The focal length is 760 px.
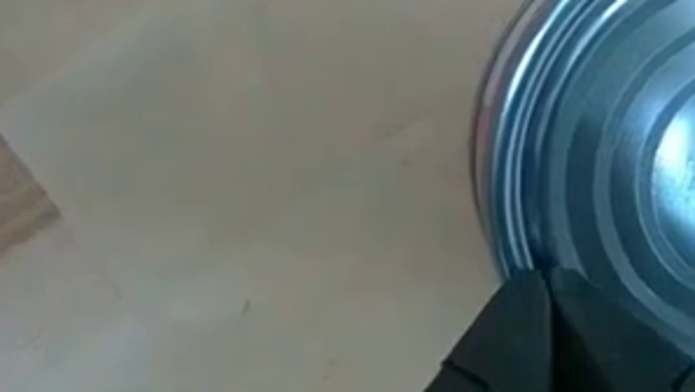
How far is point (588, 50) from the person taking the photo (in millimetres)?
115

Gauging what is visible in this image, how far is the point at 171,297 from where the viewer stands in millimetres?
144

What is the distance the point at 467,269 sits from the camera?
0.135 meters

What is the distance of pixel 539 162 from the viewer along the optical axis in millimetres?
121

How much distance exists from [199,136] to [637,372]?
0.290ft

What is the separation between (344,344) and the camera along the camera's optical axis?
0.141 meters

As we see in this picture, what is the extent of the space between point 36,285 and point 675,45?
119 mm

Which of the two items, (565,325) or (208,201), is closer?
(565,325)

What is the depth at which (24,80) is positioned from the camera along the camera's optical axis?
138mm

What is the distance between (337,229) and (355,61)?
3.0cm

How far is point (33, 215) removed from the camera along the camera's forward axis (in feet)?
0.470

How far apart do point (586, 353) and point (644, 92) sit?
0.057 m

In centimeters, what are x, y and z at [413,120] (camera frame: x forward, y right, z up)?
(13.0, 1.2, 1.3)

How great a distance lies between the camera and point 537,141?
0.120 m

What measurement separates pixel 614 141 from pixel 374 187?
4.2cm

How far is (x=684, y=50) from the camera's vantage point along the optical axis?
0.113 m

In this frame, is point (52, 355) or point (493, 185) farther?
point (52, 355)

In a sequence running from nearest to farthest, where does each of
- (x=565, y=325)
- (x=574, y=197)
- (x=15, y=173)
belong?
(x=565, y=325) → (x=574, y=197) → (x=15, y=173)

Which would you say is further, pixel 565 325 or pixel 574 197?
pixel 574 197

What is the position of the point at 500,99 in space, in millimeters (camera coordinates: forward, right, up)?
(119, 25, 16)

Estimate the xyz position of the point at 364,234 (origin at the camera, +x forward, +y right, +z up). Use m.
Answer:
(0.136, 0.004, -0.007)

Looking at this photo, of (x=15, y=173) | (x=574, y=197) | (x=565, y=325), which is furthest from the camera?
(x=15, y=173)

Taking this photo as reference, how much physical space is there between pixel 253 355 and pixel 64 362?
34 mm
